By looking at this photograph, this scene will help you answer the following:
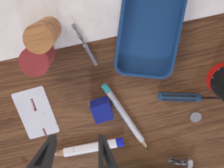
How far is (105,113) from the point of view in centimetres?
39.9

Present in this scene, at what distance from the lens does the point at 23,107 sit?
419mm

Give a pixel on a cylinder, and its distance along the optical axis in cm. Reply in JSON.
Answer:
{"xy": [42, 35], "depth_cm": 30.1}

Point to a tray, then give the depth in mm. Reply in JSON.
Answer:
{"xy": [150, 23], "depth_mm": 381}

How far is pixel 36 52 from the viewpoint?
1.010 ft

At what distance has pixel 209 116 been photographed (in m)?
0.444

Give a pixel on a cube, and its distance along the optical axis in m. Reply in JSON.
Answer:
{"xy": [101, 110], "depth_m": 0.397}

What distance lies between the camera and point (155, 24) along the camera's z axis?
0.382m

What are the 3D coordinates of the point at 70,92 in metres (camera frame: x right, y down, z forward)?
(-0.067, 0.014, 0.415)

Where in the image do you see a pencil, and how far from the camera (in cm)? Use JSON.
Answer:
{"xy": [123, 113], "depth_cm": 42.3}

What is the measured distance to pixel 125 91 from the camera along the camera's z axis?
16.52 inches

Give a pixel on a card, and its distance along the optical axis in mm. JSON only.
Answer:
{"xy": [35, 112], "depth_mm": 423}

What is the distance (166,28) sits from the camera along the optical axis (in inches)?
15.15

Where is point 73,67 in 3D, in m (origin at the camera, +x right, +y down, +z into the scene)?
(-0.059, -0.025, 0.401)

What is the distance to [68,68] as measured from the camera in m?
0.401
